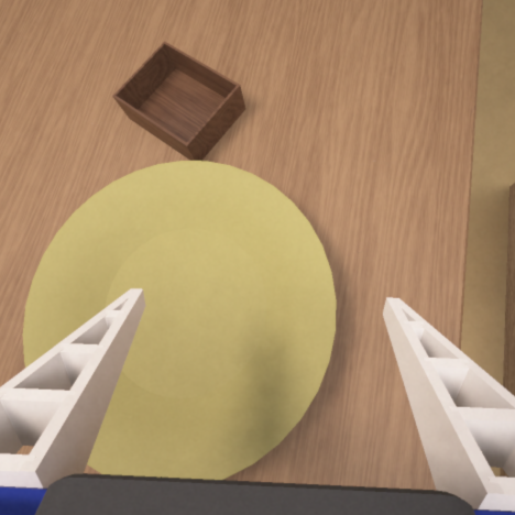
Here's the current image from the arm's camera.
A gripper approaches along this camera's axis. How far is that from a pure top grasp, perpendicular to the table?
roughly 15°
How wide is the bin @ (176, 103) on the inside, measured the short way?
roughly 2.1 in
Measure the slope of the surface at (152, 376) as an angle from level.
roughly 0°
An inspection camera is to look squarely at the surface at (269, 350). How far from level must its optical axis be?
roughly 66°
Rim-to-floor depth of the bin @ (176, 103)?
roughly 1.0 in
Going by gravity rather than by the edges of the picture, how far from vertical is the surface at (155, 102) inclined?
roughly 90°
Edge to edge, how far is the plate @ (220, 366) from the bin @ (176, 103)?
roughly 0.3 in
